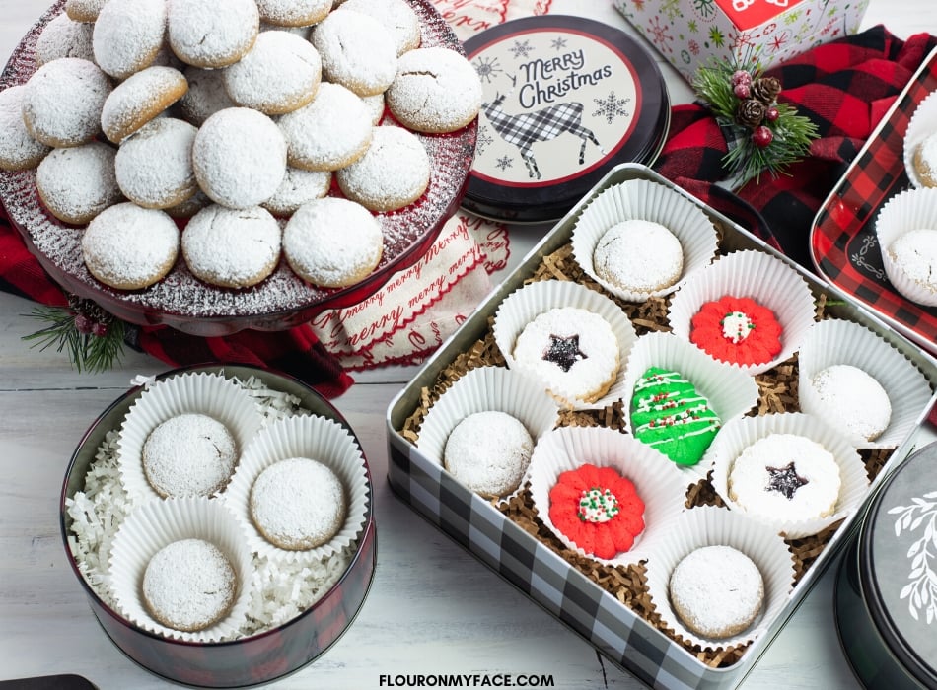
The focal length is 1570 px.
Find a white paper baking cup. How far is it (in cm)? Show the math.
Pixel: (803, 428)
Edge pixels: (714, 440), (868, 491)
Size in the image = sqrt((868 - 714)^2 + (491 - 440)^2) = 162 px
Real size ≈ 8.3 cm
Distance from the camera = focal length * real size / size in the image = 1570 * 8.3 / 162 = 80.4 cm
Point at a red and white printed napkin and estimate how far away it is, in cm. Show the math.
Pixel: (418, 298)
Edge pixels: (339, 359), (507, 231)
Size in the image = sqrt((507 - 339)^2 + (359 - 231)^2) = 211 px
Real size ≈ 11.9 cm
Distance from the camera = focal length * real size / size in the image = 1570 * 11.9 / 211 = 88.5 cm
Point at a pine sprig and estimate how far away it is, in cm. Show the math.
Pixel: (753, 119)
Edge pixels: (711, 58), (786, 173)
Size in the image = sqrt((786 - 711)^2 + (173 - 58)^2) = 137 px
Real size ≈ 8.0 cm
Distance from the camera = focal length * real size / size in the image = 1570 * 8.0 / 137 = 91.7 cm
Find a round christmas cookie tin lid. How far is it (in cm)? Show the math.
Pixel: (559, 113)
Edge pixels: (478, 214), (624, 33)
Size in the image = sqrt((624 - 478)^2 + (214 - 33)^2) = 233 px
Real size ≈ 13.9 cm
Distance from the camera = focal length * real size / size in the image = 1570 * 13.9 / 233 = 93.7 cm
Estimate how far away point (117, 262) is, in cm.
72.1
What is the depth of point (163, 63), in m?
0.740
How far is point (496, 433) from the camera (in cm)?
80.2
